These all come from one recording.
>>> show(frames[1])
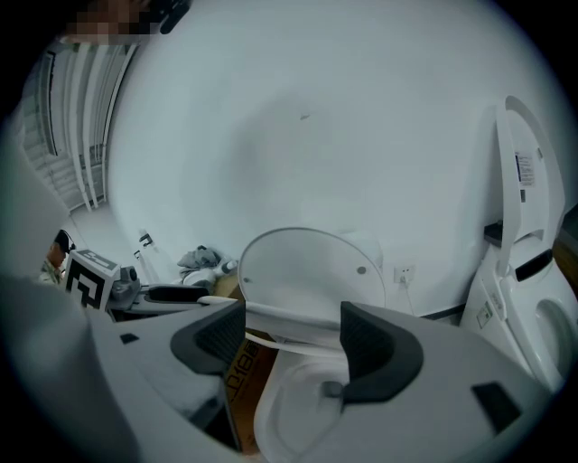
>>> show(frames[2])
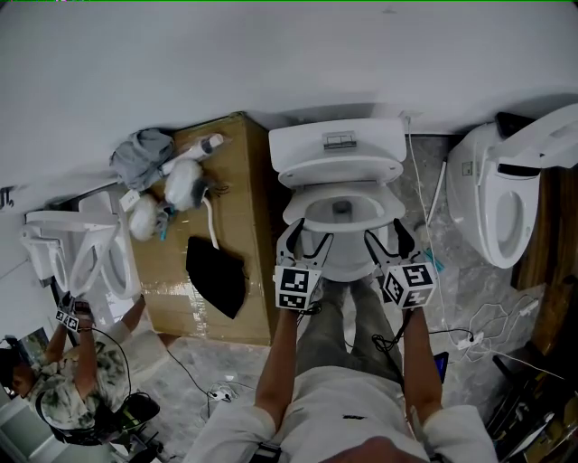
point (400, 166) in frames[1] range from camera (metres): 0.294
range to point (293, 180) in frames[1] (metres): 0.406
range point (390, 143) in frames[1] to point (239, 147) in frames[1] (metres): 0.463
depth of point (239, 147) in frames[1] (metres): 0.404
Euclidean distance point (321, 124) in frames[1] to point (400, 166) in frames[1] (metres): 0.249
